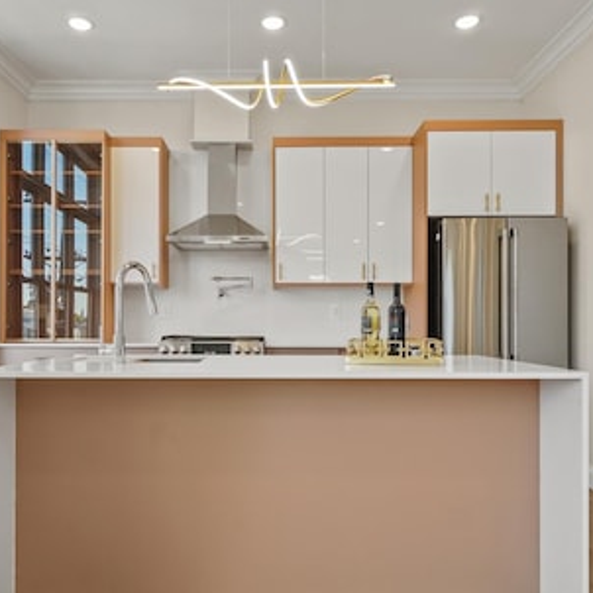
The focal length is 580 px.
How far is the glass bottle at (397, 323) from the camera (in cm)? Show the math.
Edge pixels: (396, 283), (396, 354)
Actual span ≈ 27.3 cm
Span in the image = 354 - 283 = 71 px
Depth = focal length · actual span / span in the image = 580 · 27.3 / 71 = 223.0 cm
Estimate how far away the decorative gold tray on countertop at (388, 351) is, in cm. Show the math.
Edge pixels: (344, 351), (444, 351)
Actual span ≈ 37.6 cm
Span in the image = 444 - 344 = 100 px
Depth = focal length · actual span / span in the image = 580 · 37.6 / 100 = 218.1 cm
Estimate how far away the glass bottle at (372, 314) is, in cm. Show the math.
Edge pixels: (371, 282), (371, 340)
Actual span ≈ 23.5 cm
Span in the image = 340 - 282 = 58 px
Depth = focal length · actual span / span in the image = 580 · 23.5 / 58 = 235.0 cm
